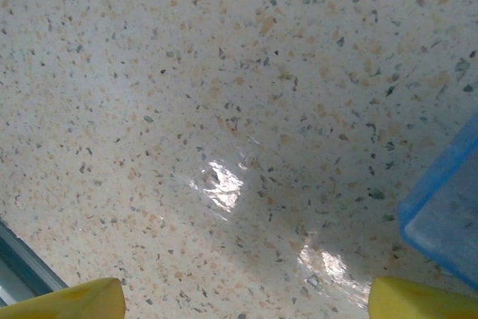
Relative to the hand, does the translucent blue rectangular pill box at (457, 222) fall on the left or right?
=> Right.
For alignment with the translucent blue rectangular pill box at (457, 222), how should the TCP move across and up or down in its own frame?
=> Right: 6.0 cm, up: 2.2 cm.
